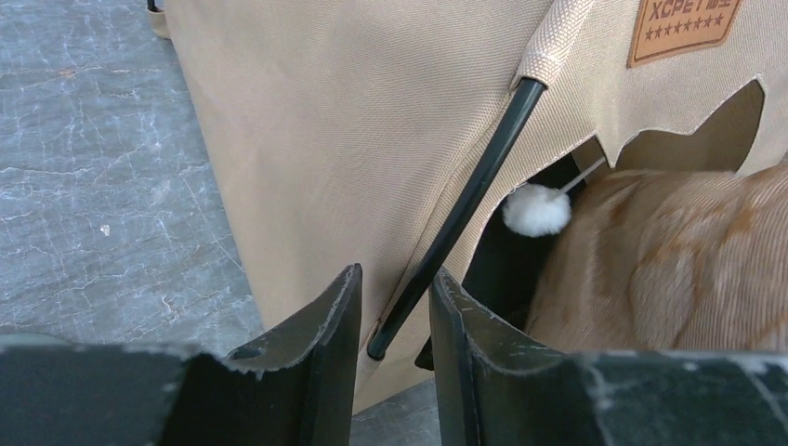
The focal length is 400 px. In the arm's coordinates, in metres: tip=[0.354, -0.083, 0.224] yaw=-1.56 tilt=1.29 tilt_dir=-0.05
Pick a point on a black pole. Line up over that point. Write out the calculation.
Black pole: at (465, 200)
Where the gripper would land: (395, 274)
Offset right in the picture ≈ 0.012 m
Offset up in the picture ≈ 0.013 m
Picture right, in the arm's axes = (cos(yaw), sin(yaw)) = (cos(-1.56), sin(-1.56)) = (0.011, -1.000)
Picture up, in the arm's axes = (-sin(yaw), cos(yaw)) = (1.000, 0.011)
Move = offset right × picture right + offset up × picture up = 0.012 × (0.011, -1.000) + 0.013 × (1.000, 0.011) = (0.013, -0.012) m
Goal = tip + move = (0.354, -0.083) + (0.013, -0.012) = (0.367, -0.095) m
Length of the move = √(0.013² + (-0.012)²) = 0.018 m
Lined up before moving (within 0.02 m)? 0.018 < 0.02, so yes
